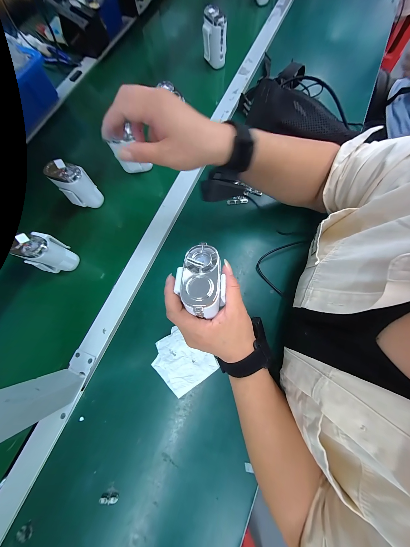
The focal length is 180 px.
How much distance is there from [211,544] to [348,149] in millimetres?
569

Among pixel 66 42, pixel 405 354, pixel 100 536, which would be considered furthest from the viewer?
pixel 66 42

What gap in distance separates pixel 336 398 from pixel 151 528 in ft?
1.061

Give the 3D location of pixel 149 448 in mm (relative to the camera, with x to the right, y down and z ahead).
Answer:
(-84, 264, 270)

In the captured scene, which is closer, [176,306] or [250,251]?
[176,306]

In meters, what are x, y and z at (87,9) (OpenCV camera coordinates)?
(-0.314, -0.703, 0.476)

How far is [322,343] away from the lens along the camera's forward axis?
0.654 feet

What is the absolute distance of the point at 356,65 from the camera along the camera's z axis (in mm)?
593

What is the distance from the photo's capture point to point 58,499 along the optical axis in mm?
255

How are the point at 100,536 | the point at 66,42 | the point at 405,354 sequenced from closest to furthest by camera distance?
the point at 405,354
the point at 100,536
the point at 66,42

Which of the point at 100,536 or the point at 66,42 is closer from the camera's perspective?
the point at 100,536

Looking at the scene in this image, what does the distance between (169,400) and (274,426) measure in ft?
0.523

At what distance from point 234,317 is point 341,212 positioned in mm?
192

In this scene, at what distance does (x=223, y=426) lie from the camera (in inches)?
10.77

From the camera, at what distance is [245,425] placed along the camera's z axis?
0.728 feet

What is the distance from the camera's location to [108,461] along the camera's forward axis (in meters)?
0.266

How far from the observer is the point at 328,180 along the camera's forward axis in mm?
266

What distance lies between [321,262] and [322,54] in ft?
2.686

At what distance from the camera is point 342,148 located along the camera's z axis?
25.3 cm

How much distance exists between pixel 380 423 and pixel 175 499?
301 millimetres

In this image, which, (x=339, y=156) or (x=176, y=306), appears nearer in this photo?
(x=176, y=306)

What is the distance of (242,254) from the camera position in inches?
13.66

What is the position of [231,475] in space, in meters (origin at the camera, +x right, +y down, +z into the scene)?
(0.039, 0.294, 0.260)
